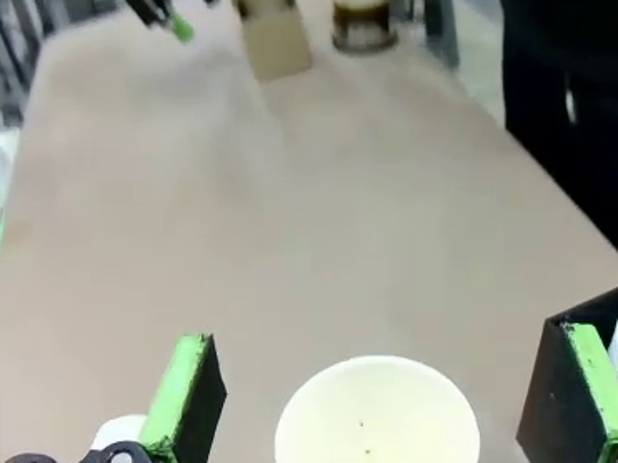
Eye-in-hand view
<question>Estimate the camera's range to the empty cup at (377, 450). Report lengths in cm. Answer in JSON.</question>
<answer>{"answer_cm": 33.1}</answer>
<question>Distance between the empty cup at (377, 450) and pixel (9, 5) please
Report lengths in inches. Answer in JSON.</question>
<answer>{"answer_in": 106.8}</answer>
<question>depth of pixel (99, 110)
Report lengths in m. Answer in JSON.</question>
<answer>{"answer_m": 0.838}</answer>
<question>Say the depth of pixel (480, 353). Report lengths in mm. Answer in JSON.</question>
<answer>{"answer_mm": 464}</answer>
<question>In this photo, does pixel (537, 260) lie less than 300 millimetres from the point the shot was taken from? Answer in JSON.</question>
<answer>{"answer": false}</answer>
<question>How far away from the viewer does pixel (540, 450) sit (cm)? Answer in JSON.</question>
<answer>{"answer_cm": 36.6}</answer>
